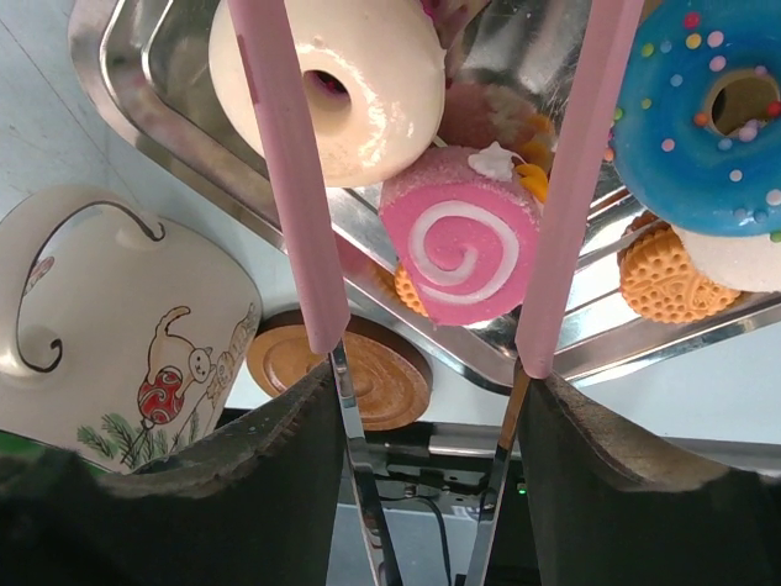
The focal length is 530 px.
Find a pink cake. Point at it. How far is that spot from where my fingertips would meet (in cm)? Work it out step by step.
Where the fingertips would meet: pixel (429, 361), depth ~ 14.9 cm
Pink cake: pixel (459, 209), depth ~ 16.7 cm
Ahead = object depth - fingertip depth = 16.7 - 14.9 = 1.8 cm
Right of the fingertips ~ 0.9 cm
Down from the fingertips ~ -4.5 cm
Straight-line distance = sqrt(ahead**2 + right**2 + down**2) = sqrt(1.8**2 + 0.9**2 + (-4.5)**2) = 4.9 cm
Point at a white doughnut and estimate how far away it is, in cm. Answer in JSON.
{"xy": [753, 264], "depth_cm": 17.3}
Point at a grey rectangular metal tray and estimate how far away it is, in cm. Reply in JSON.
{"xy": [135, 37], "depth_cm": 17.4}
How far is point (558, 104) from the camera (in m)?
0.172
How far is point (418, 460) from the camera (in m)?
0.388
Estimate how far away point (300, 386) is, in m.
0.116
